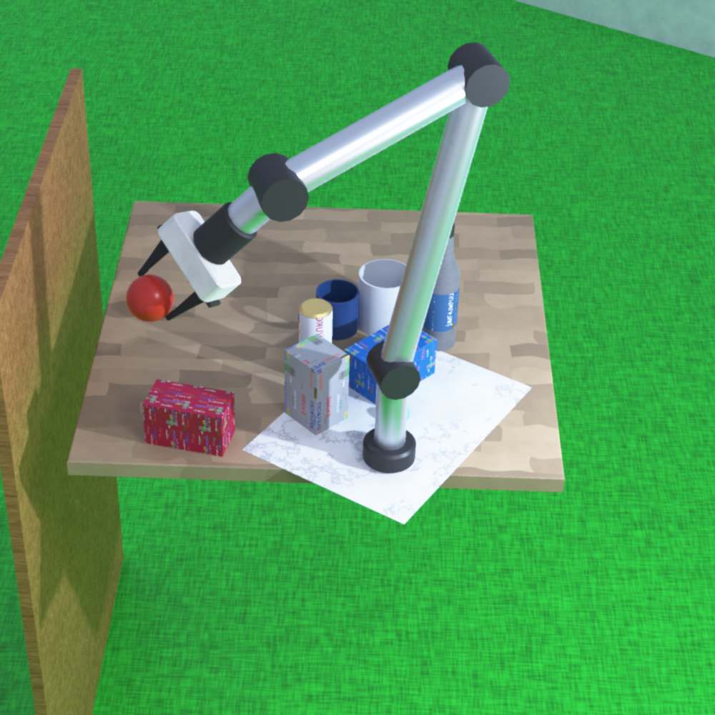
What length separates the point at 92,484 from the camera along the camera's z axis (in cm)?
316.6

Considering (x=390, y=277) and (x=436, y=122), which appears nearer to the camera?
(x=390, y=277)

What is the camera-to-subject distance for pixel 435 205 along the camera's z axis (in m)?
2.187

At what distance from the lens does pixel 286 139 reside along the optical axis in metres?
5.165

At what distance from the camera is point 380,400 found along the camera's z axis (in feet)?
7.789

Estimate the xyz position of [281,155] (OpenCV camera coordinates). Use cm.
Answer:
(-9.7, -25.7, 203.5)

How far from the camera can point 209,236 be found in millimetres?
2054

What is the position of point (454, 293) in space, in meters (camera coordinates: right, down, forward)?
(0.159, -0.105, 2.624)

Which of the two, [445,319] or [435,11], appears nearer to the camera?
[445,319]

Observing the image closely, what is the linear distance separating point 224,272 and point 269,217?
0.119 m

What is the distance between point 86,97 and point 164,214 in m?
2.485

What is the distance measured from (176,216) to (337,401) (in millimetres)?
529

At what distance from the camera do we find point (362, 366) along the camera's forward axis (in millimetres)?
2549

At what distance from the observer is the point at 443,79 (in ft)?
6.806

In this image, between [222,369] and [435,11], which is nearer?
[222,369]

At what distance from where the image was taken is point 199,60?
559.7cm

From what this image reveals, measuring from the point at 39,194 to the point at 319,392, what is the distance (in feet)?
1.833
